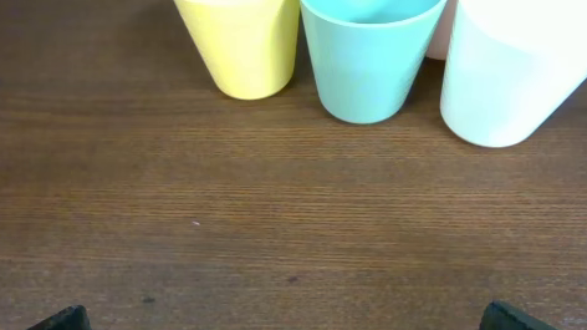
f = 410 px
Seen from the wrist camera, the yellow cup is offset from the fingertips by 2.1 centimeters to the left.
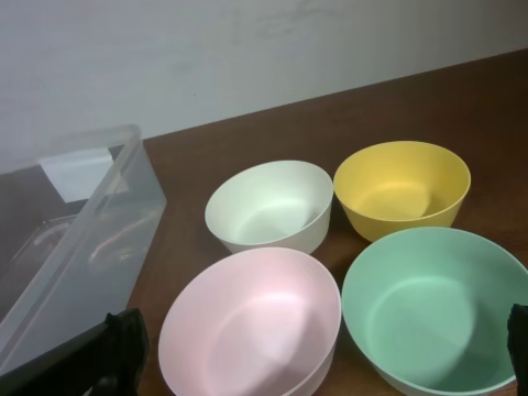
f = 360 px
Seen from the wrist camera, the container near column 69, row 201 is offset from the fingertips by 30.0 centimeters to the left.
